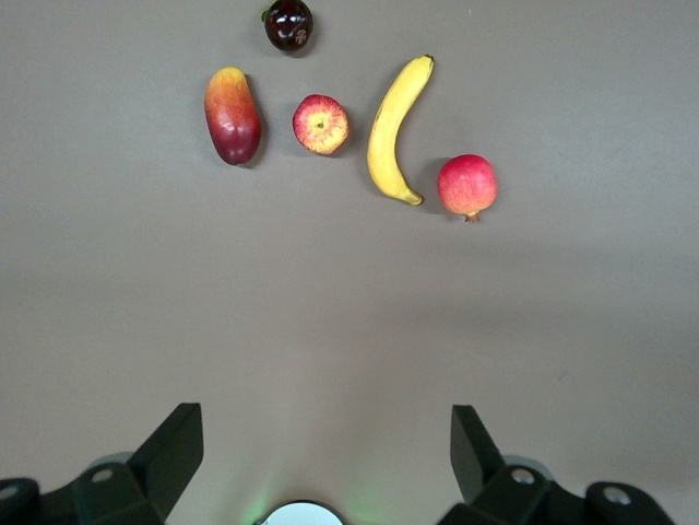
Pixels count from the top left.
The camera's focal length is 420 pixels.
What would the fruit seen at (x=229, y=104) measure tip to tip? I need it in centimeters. Roughly 11.8 cm.
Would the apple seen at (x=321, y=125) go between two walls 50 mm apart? No.
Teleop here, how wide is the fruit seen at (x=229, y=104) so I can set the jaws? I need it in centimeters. Roughly 6.4 cm.
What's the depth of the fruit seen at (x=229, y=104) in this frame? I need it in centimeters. Roughly 53.0 cm.
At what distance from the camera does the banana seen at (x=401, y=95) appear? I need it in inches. Roughly 21.2 in.
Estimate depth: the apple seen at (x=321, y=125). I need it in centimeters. Roughly 52.6 cm.
